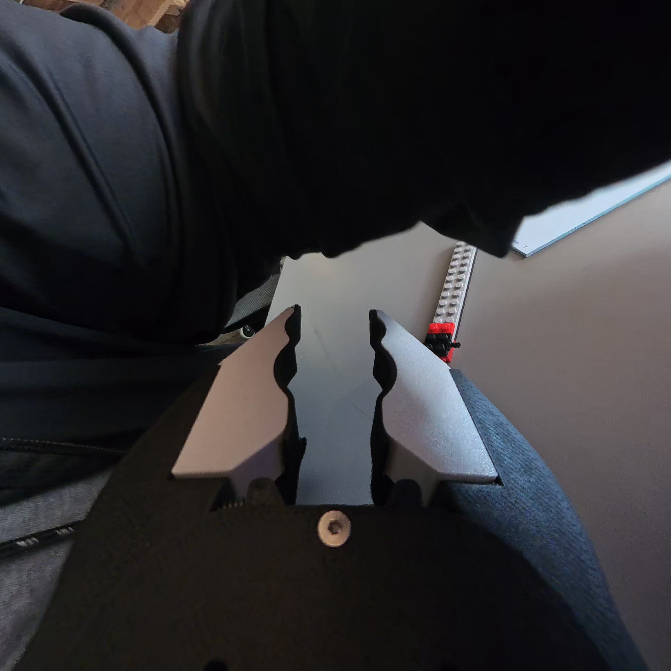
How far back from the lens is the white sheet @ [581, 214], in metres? Roughly 0.191 m from the viewpoint.
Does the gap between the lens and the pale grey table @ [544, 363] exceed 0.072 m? yes
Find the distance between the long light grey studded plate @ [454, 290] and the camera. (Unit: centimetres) Estimated at 20.5 cm.
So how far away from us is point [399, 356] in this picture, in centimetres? It's roughly 10.0 cm from the lens.
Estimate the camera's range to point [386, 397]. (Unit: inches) About 3.3 in.
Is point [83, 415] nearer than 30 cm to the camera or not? yes
